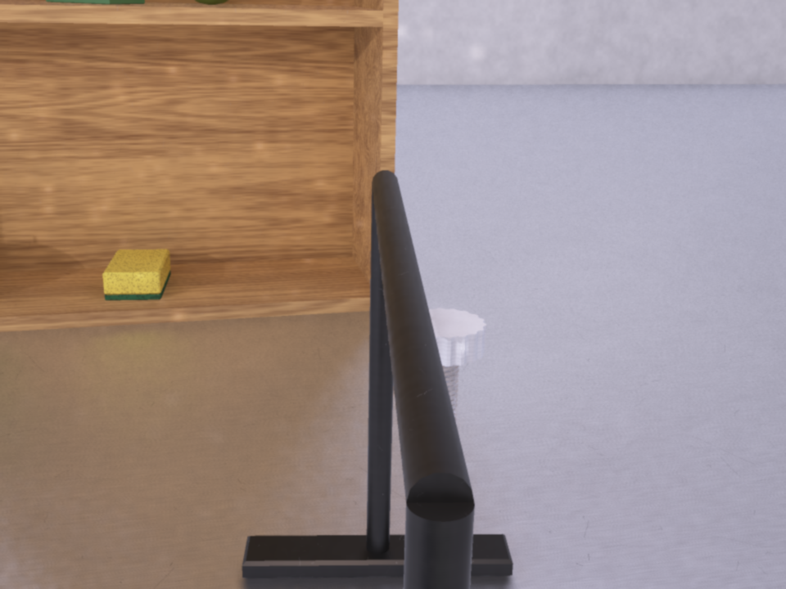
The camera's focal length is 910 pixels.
Who's closer to the camera, the surface at (630,149) or the surface at (422,388)?

The surface at (422,388).

Who's closer to the camera, the surface at (625,116) or the surface at (741,384)?

The surface at (741,384).

Who's closer to the camera, the surface at (9,15) or the surface at (25,24)?

The surface at (9,15).

Say the depth of the surface at (617,285). Roughly is fine.

It's roughly 43 inches from the lens.

How much distance lies between the surface at (625,116) and the surface at (9,15), point to point? Roughly is fine.

About 78 inches, straight-line.

